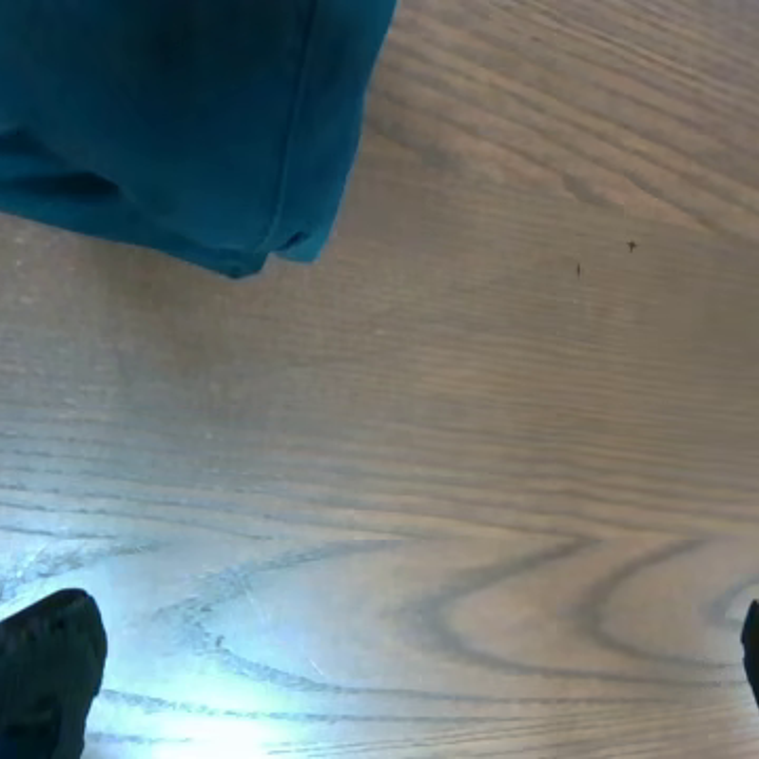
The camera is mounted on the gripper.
Aligning the claw with the fabric at <142, 123> in the end effector's frame takes 3 inches to the left and 2 inches up.
The approach-axis offset between the TCP and the fabric at <142, 123> is 6 inches.
